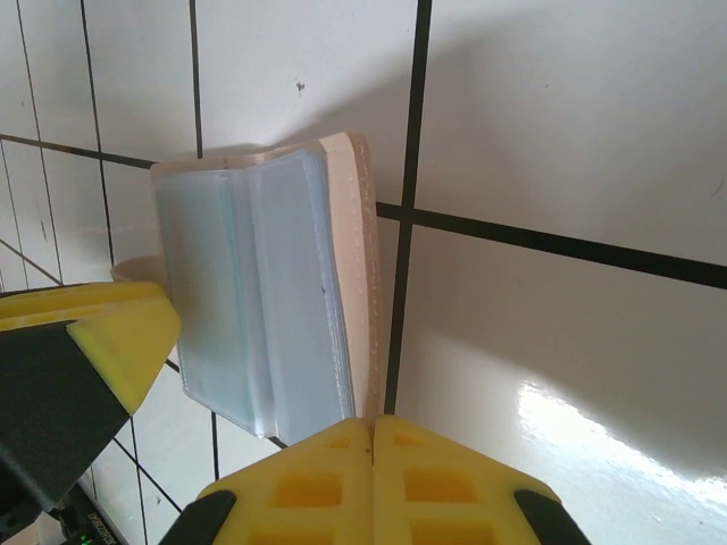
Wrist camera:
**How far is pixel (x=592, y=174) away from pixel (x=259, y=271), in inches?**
They're about 3.8 in apart.

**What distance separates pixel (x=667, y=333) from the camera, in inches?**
3.3 in, roughly.

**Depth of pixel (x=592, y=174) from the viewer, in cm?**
That's 8.6 cm.

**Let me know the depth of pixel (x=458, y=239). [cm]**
That's 10.8 cm.

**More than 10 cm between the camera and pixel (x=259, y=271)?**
yep

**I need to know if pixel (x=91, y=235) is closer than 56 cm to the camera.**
yep

